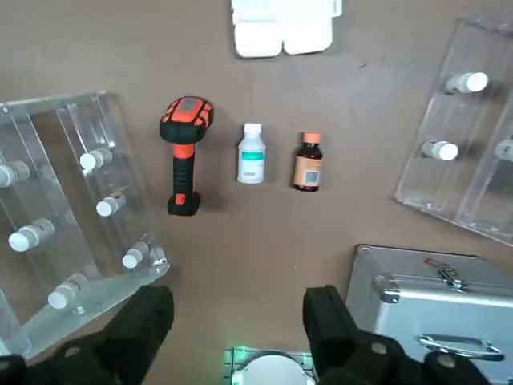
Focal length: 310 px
1. To have a horizontal scan of the image reach the brown medicine bottle @ (309, 156) before the barcode scanner, should it begin at the left or right edge?
right
2. From the camera's perspective, is 'to the left of the barcode scanner' a wrong description of where the brown medicine bottle @ (309, 156) is?
yes
